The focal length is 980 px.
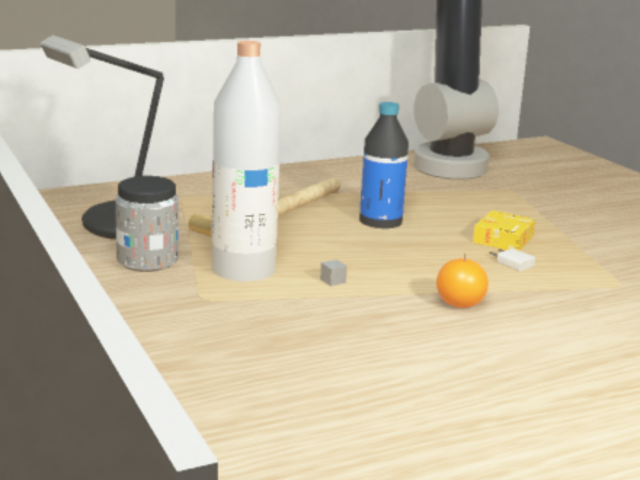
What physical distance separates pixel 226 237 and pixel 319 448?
0.407 metres

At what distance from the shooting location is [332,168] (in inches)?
70.37

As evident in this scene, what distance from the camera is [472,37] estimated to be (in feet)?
5.590

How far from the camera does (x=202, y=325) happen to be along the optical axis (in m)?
1.176

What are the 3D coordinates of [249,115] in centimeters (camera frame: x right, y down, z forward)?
(-8.8, -15.6, 121.5)

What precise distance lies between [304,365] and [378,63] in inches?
38.81

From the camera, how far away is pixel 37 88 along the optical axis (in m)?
1.646

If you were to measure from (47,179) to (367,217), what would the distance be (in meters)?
0.598

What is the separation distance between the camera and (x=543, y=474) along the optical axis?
934 mm

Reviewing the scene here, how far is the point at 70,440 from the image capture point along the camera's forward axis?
67.4 cm

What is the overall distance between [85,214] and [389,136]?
18.54 inches

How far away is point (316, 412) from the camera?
1.010 meters

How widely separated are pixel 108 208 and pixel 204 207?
159mm

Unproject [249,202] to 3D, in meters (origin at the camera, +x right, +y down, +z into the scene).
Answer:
(-0.091, -0.048, 1.258)

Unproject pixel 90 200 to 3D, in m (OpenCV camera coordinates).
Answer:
(-0.371, -0.064, 1.565)

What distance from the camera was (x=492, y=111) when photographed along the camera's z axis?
68.99 inches

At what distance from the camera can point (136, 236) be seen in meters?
1.287
